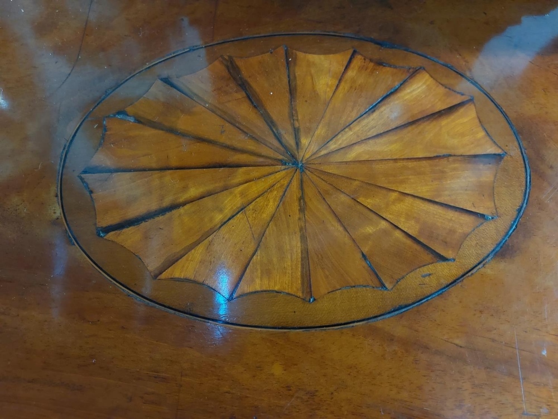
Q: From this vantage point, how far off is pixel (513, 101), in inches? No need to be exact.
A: 7 in, roughly.
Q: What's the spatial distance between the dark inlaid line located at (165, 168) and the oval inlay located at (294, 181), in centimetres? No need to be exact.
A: The distance is about 4 cm.
